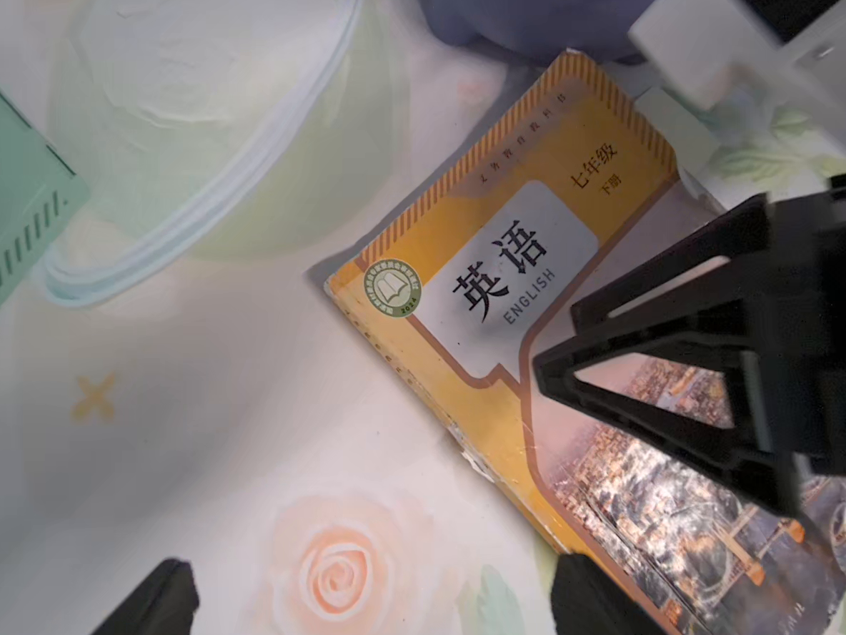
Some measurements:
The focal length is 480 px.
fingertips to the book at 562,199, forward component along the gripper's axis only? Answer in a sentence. Ignoring sideways offset, the book at 562,199 is ahead of the fingertips along the gripper's pointing direction by 19.1 cm.
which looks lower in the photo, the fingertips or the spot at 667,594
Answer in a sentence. In the photo, the spot at 667,594 appears lower than the fingertips.
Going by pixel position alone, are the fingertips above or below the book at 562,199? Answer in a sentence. The fingertips appear below the book at 562,199 in the 2D image.
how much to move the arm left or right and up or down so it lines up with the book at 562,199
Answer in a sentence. To line the gripper up with the book at 562,199, it should move 10.2 cm to the right and 0.6 cm up.
